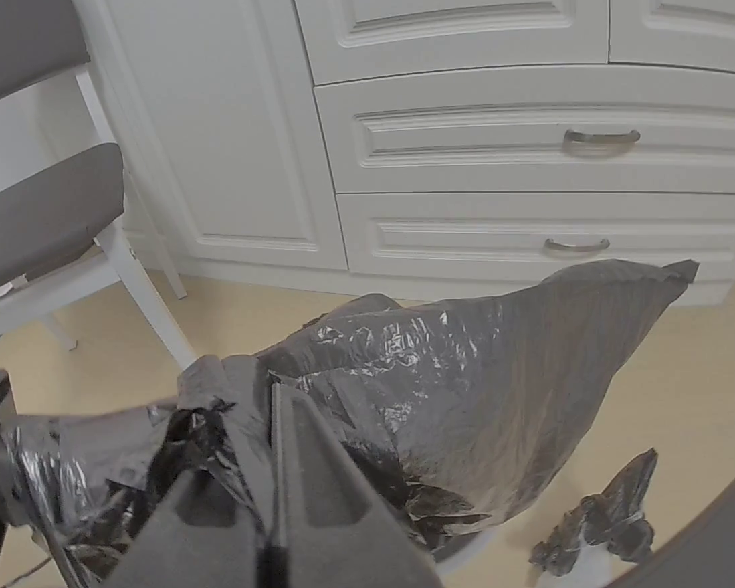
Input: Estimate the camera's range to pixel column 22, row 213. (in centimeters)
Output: 28.3 centimeters.
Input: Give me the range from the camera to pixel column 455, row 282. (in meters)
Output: 0.671 meters.
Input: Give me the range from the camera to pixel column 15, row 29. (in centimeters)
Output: 25.5 centimeters.
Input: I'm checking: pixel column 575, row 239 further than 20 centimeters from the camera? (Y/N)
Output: Y.
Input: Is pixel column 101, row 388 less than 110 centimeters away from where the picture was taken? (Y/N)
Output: Y.
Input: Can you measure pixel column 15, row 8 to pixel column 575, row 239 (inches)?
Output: 40.2 inches.
